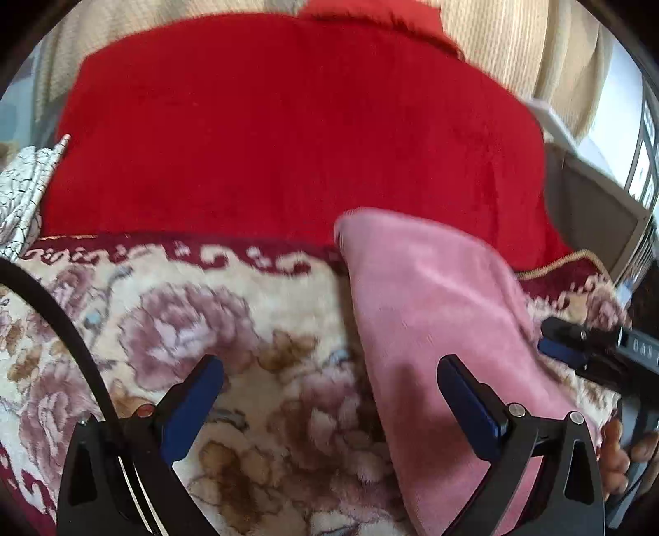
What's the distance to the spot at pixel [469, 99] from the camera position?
39.0 centimeters
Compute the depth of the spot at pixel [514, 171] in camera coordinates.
44.3 centimeters
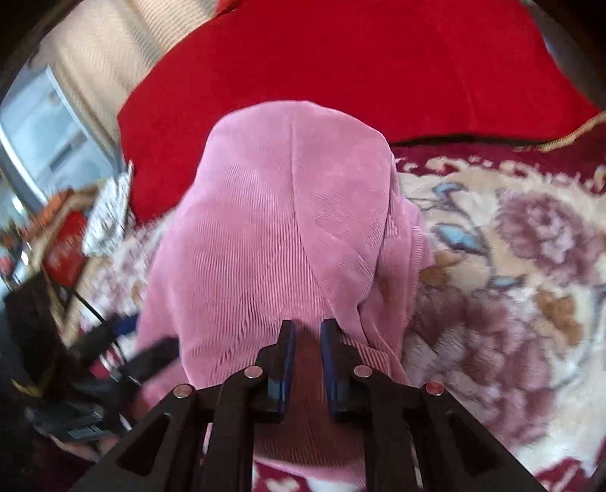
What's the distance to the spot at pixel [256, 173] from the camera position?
14.5 centimeters
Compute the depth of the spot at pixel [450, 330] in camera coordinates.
12.3 centimeters
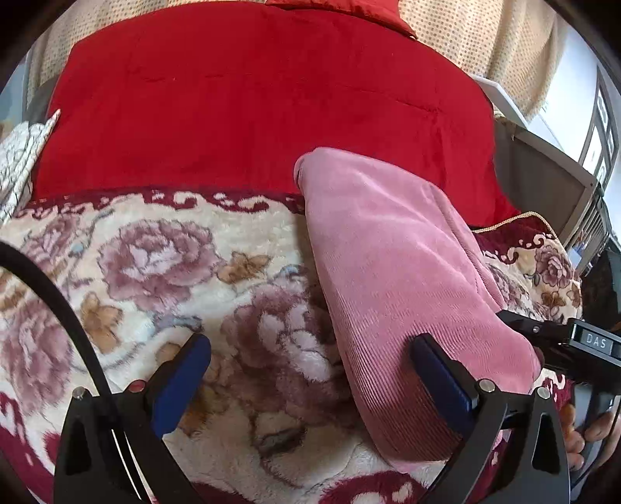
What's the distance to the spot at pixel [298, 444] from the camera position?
11.9 centimeters
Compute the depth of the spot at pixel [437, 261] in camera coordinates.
14.0 centimeters
